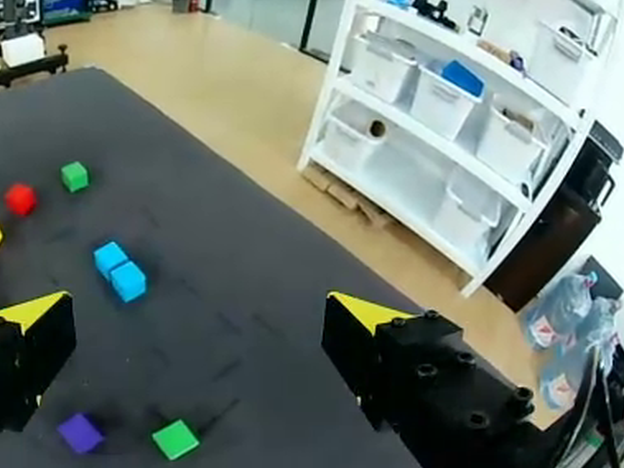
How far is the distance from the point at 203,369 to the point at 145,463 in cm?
12.2

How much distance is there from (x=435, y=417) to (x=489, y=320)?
1.799m

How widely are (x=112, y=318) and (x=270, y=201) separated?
30.1 cm

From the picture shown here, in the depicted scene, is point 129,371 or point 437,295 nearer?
point 129,371

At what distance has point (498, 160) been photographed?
4.262 feet

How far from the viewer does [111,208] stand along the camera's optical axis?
0.430 metres

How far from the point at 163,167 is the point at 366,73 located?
1190mm

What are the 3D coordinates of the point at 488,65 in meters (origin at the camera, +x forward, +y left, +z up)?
(1.121, -0.735, 0.588)

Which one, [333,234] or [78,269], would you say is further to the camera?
[333,234]

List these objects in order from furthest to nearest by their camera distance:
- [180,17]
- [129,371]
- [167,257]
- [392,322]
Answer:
[180,17] → [167,257] → [129,371] → [392,322]

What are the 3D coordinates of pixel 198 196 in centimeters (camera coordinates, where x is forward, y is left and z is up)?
(50.2, 17.0, 5.5)

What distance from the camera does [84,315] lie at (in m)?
0.321

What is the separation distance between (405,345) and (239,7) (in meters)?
4.265

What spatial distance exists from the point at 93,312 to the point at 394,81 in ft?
4.619

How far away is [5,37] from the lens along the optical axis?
4.501ft

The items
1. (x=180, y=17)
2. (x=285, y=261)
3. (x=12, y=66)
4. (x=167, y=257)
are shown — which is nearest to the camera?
(x=167, y=257)

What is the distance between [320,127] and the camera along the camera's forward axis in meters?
1.708

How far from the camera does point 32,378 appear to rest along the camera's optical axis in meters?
0.061

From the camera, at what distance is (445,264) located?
1.734 m

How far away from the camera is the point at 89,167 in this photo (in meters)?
0.464

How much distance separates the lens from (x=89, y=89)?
599 mm

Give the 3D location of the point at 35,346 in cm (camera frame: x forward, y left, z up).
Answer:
(6.5, 6.7, -3.3)
